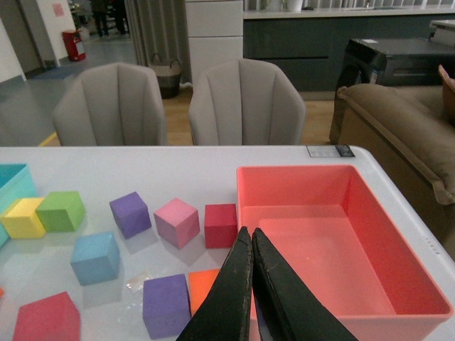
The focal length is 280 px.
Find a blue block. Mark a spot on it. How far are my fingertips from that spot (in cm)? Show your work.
Where the fingertips would meet: pixel (250, 237), depth ≈ 10.0 cm
Blue block: pixel (95, 258), depth ≈ 45.7 cm
Ahead = object depth - fingertip depth = 45.7 - 10.0 = 35.7 cm
Right of the fingertips ≈ -22.2 cm
Down from the fingertips ≈ 11.6 cm
Distance = √(ahead² + right² + down²) = √(35.7² + (-22.2)² + 11.6²) = 43.6 cm
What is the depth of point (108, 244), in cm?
47.8
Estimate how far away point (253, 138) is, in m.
1.210
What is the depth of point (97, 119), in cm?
118.3
